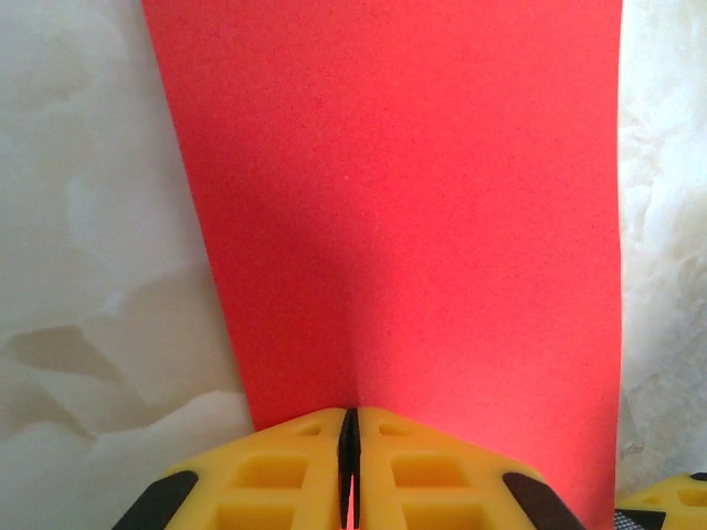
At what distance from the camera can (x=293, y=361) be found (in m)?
0.082

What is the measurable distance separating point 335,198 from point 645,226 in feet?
0.319

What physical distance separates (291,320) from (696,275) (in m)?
0.140

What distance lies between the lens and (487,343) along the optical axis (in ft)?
0.341

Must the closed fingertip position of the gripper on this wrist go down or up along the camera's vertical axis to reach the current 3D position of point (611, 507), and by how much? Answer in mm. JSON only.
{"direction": "down", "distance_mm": 49}

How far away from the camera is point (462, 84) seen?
0.270ft

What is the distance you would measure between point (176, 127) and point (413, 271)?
0.167 ft

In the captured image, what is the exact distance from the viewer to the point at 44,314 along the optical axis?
6.3 cm

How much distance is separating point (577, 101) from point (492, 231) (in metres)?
0.035

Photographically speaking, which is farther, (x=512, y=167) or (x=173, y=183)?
(x=512, y=167)

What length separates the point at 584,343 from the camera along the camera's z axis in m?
0.122

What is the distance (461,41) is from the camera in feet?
0.261

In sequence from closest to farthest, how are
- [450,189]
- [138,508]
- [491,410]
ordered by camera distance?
1. [138,508]
2. [450,189]
3. [491,410]

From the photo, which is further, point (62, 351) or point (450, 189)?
point (450, 189)

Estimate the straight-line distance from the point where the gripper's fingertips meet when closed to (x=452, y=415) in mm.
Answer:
27

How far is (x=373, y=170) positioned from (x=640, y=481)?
16.9 cm

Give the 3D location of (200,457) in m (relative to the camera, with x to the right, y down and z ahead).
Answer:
(-0.023, 0.030, 0.068)

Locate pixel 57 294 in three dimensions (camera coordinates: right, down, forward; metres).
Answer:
(-0.042, 0.004, 0.063)

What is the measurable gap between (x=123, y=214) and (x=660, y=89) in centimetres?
12.6

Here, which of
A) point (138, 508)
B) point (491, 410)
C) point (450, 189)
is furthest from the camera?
point (491, 410)

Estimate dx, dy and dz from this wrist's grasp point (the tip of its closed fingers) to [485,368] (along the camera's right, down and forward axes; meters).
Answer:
(0.033, -0.010, 0.012)

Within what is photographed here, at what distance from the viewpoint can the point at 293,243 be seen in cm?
7.6

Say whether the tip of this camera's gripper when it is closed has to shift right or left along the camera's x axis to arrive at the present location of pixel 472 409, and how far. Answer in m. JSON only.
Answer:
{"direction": "right", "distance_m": 0.030}

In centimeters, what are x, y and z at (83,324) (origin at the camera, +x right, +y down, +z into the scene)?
(-4.0, 0.8, 6.5)

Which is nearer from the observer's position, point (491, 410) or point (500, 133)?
point (500, 133)

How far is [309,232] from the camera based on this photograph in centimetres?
7.7

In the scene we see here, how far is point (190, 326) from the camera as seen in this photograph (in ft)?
0.239
